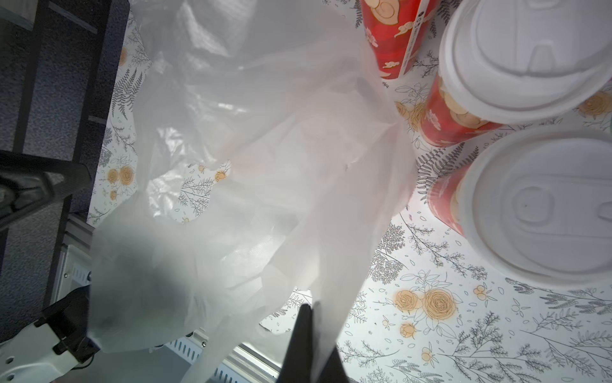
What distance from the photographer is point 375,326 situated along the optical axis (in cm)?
31.5

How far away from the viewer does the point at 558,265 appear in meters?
0.116

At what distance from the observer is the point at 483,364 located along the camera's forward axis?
0.912ft

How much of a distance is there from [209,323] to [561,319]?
0.508m

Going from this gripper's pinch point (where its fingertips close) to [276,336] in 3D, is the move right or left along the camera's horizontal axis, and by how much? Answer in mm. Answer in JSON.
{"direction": "left", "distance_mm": 55}

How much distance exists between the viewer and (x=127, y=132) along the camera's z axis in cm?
45.0

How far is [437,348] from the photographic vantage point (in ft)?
0.960

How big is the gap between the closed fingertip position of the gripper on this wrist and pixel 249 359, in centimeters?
36.7

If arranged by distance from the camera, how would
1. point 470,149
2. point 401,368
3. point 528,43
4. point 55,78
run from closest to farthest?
point 528,43 → point 470,149 → point 401,368 → point 55,78

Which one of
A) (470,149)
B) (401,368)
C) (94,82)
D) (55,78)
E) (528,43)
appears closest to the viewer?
(528,43)

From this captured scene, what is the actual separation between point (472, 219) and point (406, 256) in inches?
7.25

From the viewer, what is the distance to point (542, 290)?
260mm

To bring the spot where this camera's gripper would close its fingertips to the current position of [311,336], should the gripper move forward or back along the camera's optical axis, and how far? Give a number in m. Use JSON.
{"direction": "back", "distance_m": 0.021}

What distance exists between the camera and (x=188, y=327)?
1.289 ft

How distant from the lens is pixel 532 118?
0.422 feet

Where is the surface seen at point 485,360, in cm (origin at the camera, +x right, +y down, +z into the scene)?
(23.0, 20.2, 27.7)

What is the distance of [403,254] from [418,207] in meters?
0.065

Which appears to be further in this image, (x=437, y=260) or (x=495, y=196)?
(x=437, y=260)

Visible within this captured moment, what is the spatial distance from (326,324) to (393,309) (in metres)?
0.277

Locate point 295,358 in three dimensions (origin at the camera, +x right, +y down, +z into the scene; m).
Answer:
(-0.004, 0.047, 0.066)

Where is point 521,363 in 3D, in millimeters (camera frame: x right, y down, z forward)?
(266, 199, 267)

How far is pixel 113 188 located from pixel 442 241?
63.3cm

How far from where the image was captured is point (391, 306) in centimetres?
30.8

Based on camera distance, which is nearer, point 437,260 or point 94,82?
point 437,260

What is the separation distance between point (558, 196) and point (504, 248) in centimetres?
3.6

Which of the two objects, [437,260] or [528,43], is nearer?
[528,43]

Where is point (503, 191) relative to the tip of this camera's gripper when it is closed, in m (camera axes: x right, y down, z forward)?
(0.111, -0.052, 0.028)
